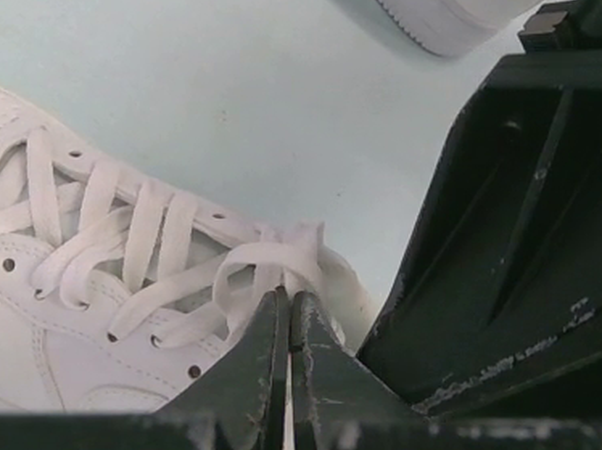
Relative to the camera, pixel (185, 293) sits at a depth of 18 centimetres.
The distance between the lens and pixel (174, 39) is 31 centimetres.
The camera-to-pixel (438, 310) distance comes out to 13 centimetres.
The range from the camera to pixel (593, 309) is 10 centimetres.
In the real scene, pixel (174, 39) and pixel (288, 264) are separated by 18 centimetres, point to point.
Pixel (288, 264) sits 18 centimetres from the camera.
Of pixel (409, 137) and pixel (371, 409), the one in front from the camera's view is pixel (371, 409).
